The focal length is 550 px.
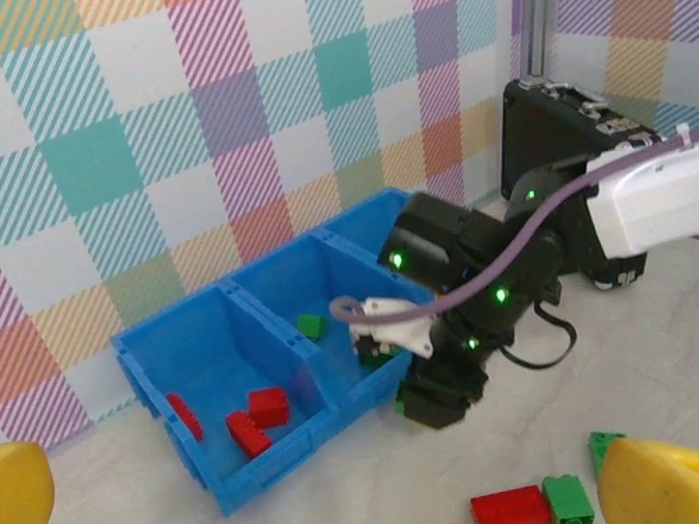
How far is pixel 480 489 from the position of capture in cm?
53.9

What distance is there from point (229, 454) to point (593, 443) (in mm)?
378

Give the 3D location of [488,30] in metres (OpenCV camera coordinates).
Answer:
(0.221, -0.370, 0.886)

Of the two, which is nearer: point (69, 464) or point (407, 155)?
point (69, 464)

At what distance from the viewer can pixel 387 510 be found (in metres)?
0.53

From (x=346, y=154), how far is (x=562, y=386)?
42.0 centimetres

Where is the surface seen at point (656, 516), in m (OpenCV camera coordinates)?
(0.045, 0.037, 0.082)

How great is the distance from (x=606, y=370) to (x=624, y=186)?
359 mm

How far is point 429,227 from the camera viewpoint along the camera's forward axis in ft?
1.40

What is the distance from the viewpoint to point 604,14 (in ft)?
2.79

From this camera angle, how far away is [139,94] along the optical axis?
0.58 m

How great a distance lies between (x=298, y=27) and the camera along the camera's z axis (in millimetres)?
676

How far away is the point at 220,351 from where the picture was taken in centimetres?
71.6

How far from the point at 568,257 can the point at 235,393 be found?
1.470 ft

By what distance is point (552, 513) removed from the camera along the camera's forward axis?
19.08 inches

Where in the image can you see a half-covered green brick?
(603,447)

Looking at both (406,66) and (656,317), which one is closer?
(656,317)

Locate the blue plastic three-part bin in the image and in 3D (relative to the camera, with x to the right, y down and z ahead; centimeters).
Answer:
(278, 459), at (-7.0, 19.5, 53.7)
